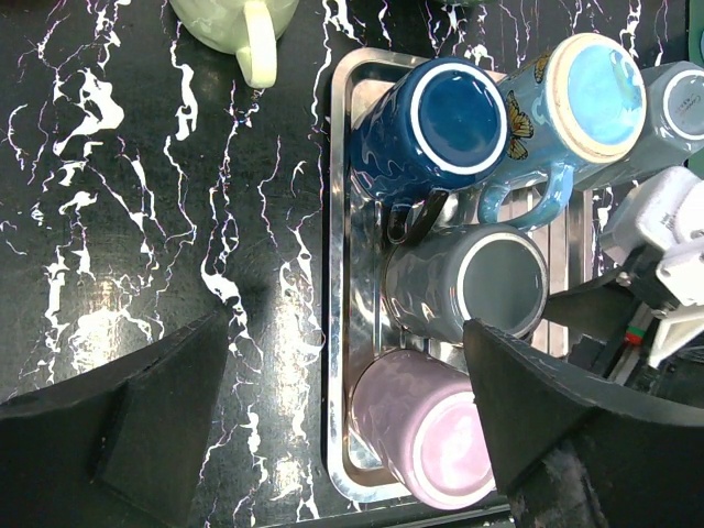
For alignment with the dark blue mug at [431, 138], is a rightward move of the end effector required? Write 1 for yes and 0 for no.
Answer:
1
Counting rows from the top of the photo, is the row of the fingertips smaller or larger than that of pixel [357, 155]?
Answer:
larger
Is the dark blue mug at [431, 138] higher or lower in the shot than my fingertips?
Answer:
higher
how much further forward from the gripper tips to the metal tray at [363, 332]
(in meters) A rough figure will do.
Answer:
0.10
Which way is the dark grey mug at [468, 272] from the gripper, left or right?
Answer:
right
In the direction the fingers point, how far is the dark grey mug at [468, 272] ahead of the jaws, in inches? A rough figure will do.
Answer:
3
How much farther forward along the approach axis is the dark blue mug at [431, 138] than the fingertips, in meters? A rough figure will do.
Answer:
0.15
